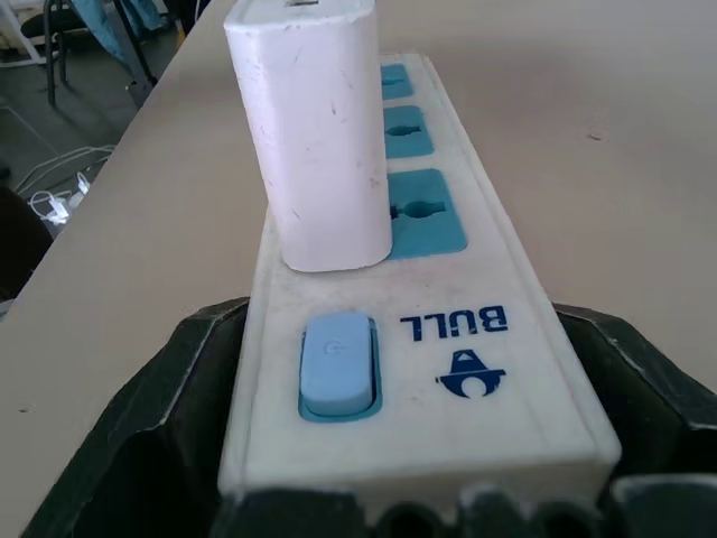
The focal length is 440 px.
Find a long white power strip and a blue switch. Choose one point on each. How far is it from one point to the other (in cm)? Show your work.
Long white power strip: pixel (456, 430), depth ≈ 6.3 cm
Blue switch: pixel (337, 363), depth ≈ 6.9 cm
Gap across the image ≈ 1.9 cm
Depth gap = 6.9 − 6.3 = 0.6 cm
Distance = √(gap across the image² + depth gap²) = √(1.9² + 0.6²) = 2.0 cm
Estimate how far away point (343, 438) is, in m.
0.063
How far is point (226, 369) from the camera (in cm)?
7.6
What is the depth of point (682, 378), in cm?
6.2
